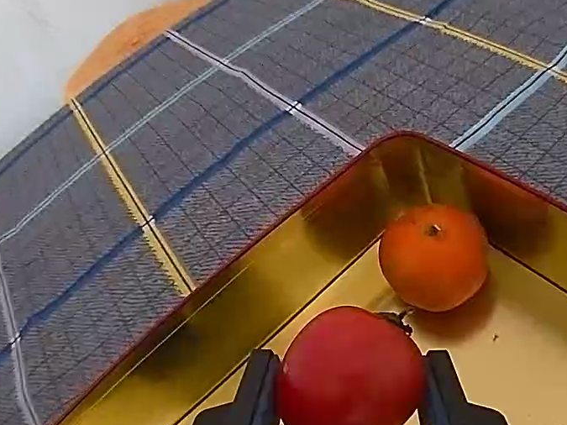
After a quarter turn to the left, which edge would the orange fruit seen at (433, 251) be closer to, the top or bottom? Return JSON. Answer: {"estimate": "top"}
Suppose we store range-from-camera for the orange fruit seen at (433, 251) and the red tomato seen at (353, 376). Which gets the minimum of the two ranges, the red tomato seen at (353, 376) or the orange fruit seen at (433, 251)? Return JSON. Answer: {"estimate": "the red tomato"}
If someone accidentally deleted half the image and the orange fruit seen at (433, 251) vanished, which half went, right or left? Return JSON. Answer: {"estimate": "right"}
